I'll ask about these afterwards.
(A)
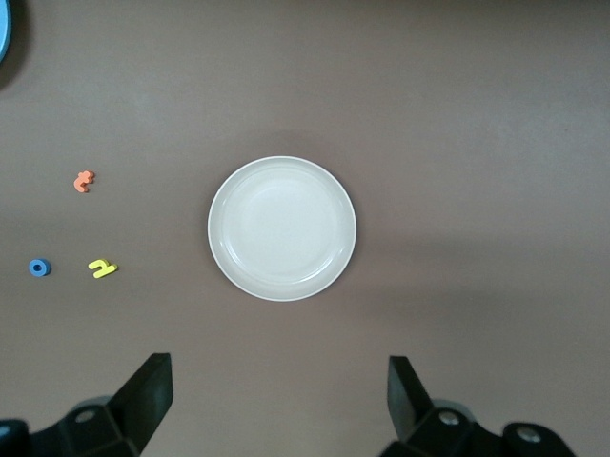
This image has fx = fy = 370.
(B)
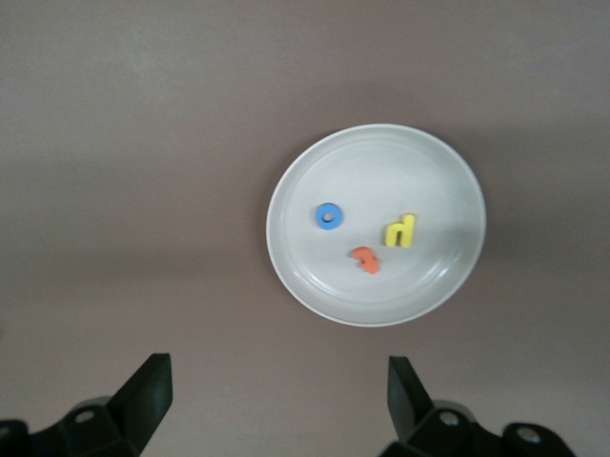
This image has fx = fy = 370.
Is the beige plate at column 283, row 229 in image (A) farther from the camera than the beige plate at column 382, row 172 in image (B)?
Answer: Yes
